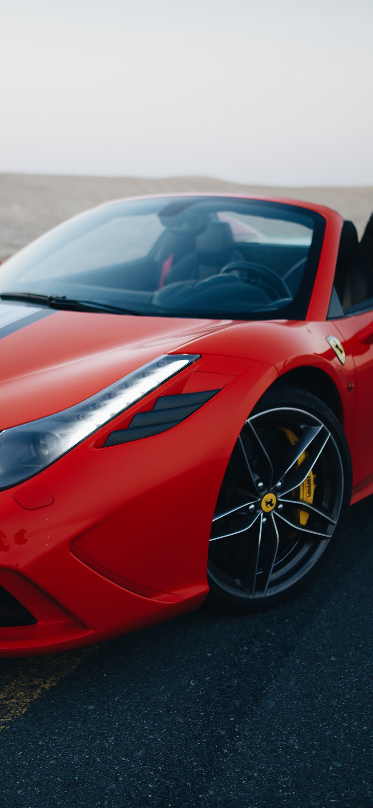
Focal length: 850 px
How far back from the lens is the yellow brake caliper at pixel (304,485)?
283.5 centimetres
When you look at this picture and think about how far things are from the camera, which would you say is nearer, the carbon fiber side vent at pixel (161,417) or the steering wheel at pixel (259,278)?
the carbon fiber side vent
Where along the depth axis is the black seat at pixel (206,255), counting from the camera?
361.6 centimetres
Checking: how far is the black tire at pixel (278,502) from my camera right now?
272.1 centimetres
